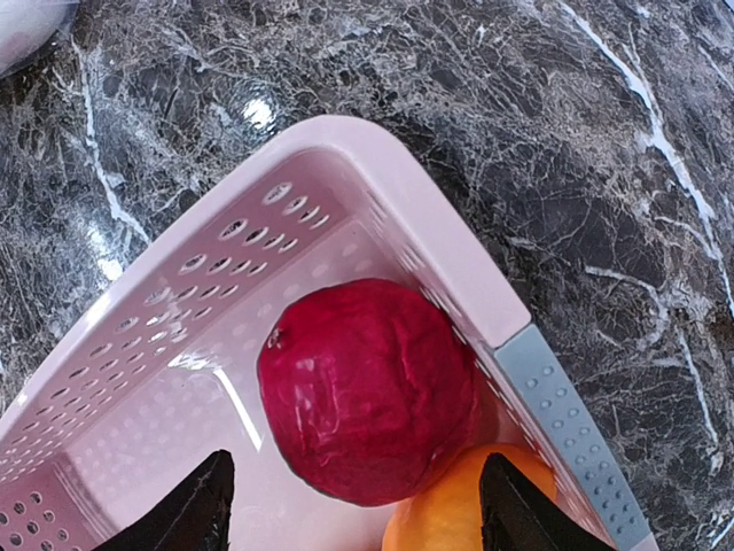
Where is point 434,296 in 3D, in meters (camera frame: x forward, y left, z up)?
(0.111, -0.022, -0.006)

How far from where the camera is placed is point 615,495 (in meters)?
0.08

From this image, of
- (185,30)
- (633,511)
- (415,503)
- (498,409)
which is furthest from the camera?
(185,30)

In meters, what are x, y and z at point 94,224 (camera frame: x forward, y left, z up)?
(0.178, 0.141, 0.028)

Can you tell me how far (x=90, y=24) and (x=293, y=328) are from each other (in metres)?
0.25

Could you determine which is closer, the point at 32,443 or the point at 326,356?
the point at 326,356

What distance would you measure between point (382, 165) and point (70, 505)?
0.28 metres

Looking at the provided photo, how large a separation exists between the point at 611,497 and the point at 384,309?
82mm

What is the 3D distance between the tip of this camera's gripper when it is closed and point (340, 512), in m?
0.09

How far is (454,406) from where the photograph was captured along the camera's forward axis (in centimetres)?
10.3

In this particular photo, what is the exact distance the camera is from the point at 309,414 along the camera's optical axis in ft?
0.32

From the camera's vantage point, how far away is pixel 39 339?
186 millimetres

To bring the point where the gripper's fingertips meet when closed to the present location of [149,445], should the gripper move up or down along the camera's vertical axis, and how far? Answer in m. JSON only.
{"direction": "down", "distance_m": 0.037}

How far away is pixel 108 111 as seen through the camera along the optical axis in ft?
0.58

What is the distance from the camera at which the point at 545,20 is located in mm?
151

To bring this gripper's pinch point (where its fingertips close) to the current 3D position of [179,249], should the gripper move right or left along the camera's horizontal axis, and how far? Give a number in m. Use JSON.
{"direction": "left", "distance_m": 0.042}

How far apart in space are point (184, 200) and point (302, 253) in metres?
0.07

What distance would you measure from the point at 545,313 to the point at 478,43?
12.7 centimetres

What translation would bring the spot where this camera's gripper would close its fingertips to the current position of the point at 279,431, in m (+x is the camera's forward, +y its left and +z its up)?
(0.010, 0.022, 0.008)

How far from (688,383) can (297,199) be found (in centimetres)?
20.8

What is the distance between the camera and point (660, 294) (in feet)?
0.49

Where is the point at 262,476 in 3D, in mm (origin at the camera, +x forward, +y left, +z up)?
(167, 45, -95)

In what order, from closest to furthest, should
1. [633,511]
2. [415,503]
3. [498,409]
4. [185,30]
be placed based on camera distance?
[633,511]
[415,503]
[498,409]
[185,30]

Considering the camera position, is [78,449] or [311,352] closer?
[311,352]

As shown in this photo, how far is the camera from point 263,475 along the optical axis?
16.7cm

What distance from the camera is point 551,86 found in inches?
6.00

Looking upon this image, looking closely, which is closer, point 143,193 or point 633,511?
point 633,511
